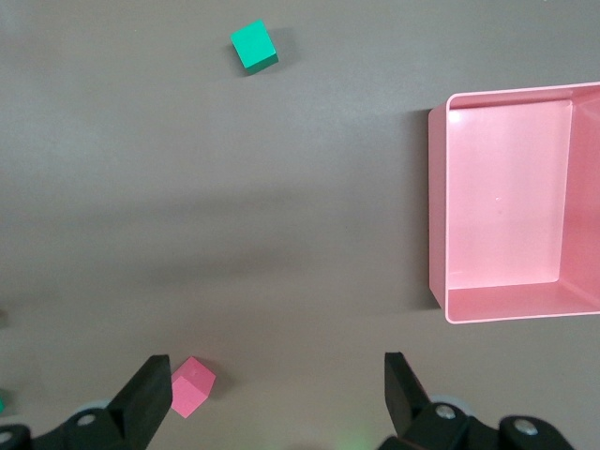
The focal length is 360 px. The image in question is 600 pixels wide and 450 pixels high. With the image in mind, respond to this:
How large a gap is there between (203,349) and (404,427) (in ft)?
1.965

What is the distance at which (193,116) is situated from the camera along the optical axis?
22.36 inches

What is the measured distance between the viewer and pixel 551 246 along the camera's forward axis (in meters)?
0.609

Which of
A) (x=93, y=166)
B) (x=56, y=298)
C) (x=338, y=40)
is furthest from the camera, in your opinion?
(x=56, y=298)

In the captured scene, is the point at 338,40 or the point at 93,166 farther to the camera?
the point at 93,166

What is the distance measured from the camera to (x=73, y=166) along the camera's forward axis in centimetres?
58.5

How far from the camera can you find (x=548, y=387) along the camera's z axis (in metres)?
0.665

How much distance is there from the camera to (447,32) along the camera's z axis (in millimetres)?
535

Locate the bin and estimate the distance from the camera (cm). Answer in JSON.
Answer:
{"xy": [437, 207], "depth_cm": 54.5}

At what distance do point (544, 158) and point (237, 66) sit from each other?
0.506 metres

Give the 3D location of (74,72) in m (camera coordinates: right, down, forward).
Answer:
(-0.352, -0.238, 0.555)

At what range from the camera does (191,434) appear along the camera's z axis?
695mm

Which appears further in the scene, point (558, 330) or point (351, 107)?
point (558, 330)

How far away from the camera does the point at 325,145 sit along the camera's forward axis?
22.67 inches

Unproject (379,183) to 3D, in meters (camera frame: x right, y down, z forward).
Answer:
(0.125, -0.070, 0.588)

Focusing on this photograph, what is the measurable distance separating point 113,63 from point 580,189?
74.9cm

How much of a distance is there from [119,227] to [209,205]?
0.520 ft

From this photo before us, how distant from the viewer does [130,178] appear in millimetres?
589
